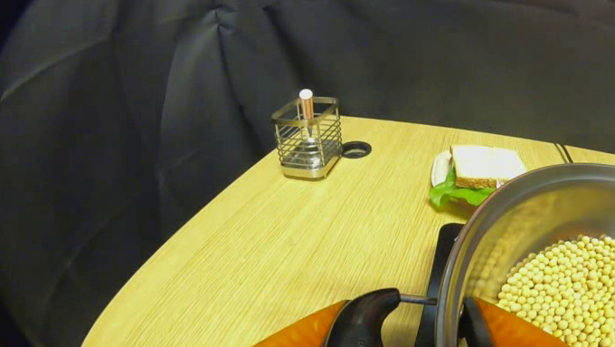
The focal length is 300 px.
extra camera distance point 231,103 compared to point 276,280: 442 mm
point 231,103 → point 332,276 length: 589 mm
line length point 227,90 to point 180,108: 145 mm
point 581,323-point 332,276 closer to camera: point 581,323
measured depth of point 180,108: 598 mm
